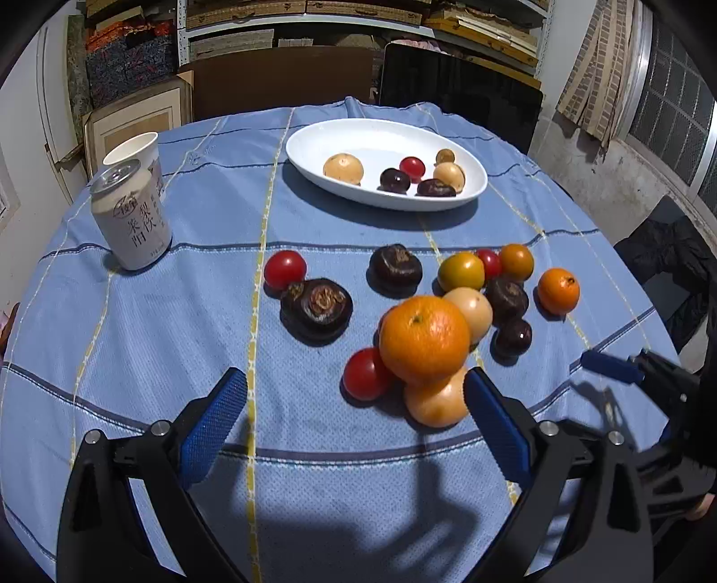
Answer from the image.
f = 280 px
(1) Moving the white cup horizontally to reach the tomato seen at column 285, row 268: right or left?
Solution: right
(2) Quick one: is the white cup farther from the lens than the white oval plate seen at column 379, row 142, or closer?
Solution: closer
(3) Compared to the white oval plate seen at column 379, row 142, which way vertically is the tomato seen at column 285, row 268 in the image, down or up?
Solution: down
(4) The gripper's maximum opening is 3 inches. Is the tomato seen at column 285, row 268 narrow enough to go between the fingers?
Solution: yep
(5) Taking the white oval plate seen at column 379, row 142 as the reference point, is the white cup to the right or to the left in the picture?
Solution: left
